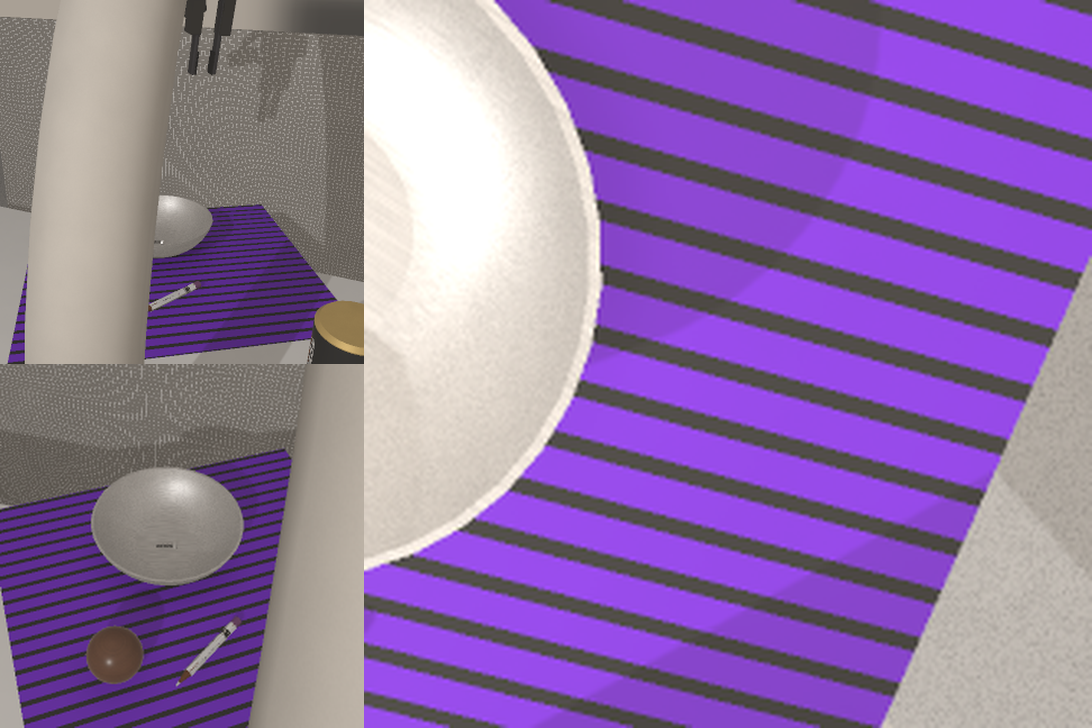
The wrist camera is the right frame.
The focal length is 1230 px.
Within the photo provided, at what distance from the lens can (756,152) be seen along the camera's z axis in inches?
13.83

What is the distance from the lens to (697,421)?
373 millimetres

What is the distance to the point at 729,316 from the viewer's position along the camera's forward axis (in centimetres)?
36.5

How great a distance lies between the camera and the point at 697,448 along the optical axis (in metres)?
0.38

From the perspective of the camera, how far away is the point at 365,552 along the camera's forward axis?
12.73 inches

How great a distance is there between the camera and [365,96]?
0.33 metres

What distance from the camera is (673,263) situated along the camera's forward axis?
35.8 centimetres
